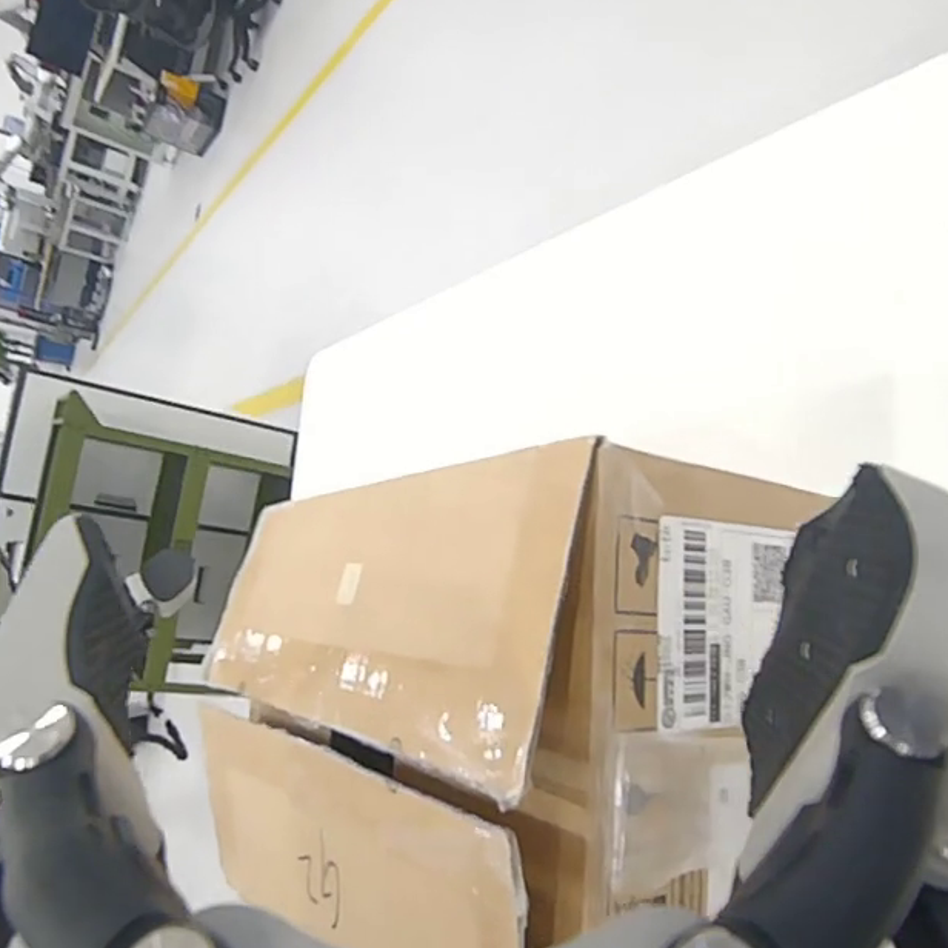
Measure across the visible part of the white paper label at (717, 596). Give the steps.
Real size ≈ 7.5 cm
Edge pixels: (701, 730), (727, 523)
Size in the image = √((727 − 701)² + (730 − 523)²) = 209 px
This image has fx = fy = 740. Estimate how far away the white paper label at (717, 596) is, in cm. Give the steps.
Depth = focal length × real size / size in the image = 740 × 7.5 / 209 = 26.6 cm
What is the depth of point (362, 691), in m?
0.302
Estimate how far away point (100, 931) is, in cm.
6.0
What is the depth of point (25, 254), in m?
5.093
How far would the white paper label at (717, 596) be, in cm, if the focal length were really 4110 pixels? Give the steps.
Depth = focal length × real size / size in the image = 4110 × 7.5 / 209 = 147.5 cm
